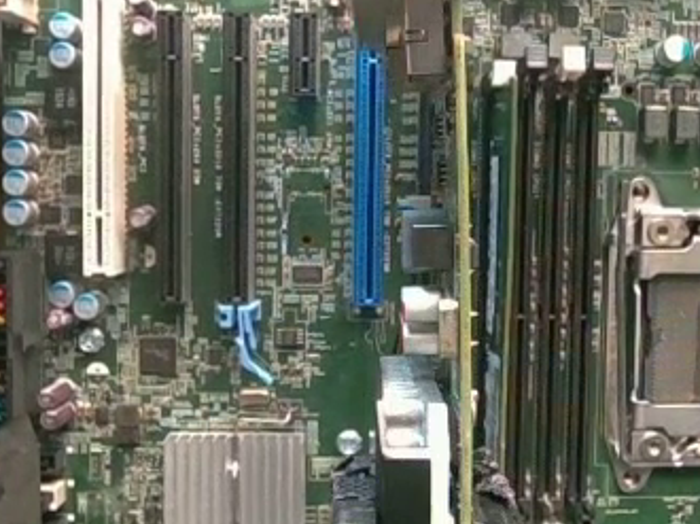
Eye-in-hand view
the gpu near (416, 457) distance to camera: 4.8 inches
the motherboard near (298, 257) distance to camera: 10.5 inches
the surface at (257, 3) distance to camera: 10.3 inches
